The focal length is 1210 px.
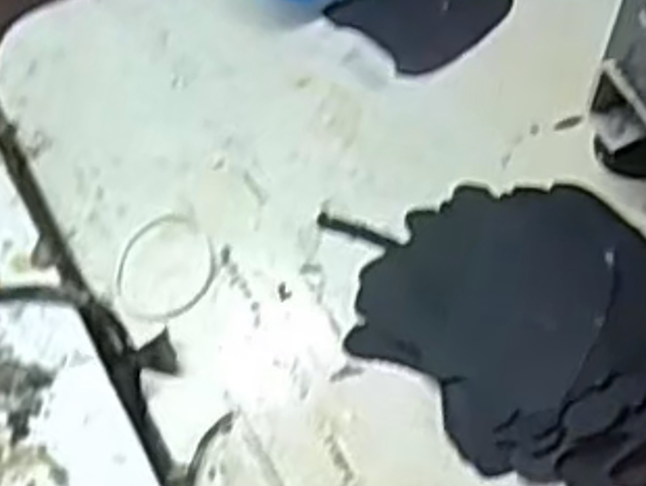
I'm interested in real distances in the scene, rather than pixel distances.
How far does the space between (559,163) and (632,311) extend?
0.355ft

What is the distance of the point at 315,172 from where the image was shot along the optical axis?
63.1cm

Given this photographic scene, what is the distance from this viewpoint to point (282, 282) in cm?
59.9

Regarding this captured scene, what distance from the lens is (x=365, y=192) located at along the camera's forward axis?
2.051 ft

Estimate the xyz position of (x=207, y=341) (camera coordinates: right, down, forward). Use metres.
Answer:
(-0.055, 0.047, 0.585)

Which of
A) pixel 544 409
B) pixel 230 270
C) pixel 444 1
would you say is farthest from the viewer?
pixel 444 1

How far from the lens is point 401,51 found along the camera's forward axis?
669 millimetres

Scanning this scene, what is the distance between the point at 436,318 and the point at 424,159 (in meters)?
0.100

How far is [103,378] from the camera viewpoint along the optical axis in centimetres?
55.8

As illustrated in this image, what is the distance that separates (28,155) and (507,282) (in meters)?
0.256

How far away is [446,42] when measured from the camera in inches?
26.44

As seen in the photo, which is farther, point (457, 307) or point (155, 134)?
point (155, 134)

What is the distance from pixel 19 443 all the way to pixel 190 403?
0.078 metres

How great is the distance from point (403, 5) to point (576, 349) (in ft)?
0.783

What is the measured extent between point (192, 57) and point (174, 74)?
0.014 m

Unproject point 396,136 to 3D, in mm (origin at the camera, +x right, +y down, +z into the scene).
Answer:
(39, -56, 642)

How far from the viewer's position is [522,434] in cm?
54.4

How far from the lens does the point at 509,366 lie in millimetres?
552

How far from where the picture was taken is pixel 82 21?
678mm

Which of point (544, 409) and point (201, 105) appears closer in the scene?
point (544, 409)

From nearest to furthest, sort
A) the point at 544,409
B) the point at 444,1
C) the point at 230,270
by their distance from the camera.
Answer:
the point at 544,409, the point at 230,270, the point at 444,1

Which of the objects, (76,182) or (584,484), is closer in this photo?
(584,484)

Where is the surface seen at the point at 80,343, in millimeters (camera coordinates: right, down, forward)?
(-112, 46, 565)
